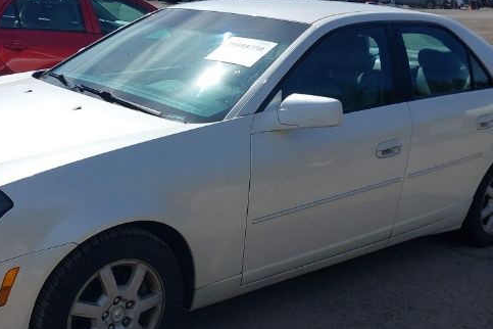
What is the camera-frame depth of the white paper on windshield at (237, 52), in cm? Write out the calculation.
Opposite edges: (205, 59), (277, 44)
Actual span across the view ≈ 38.7 cm
Apparent span = √((277 - 205)² + (59 - 44)²) = 74 px
Focal length ≈ 720 px
Distance from the camera = focal length · actual span / apparent span = 720 · 38.7 / 74 = 376.5 cm
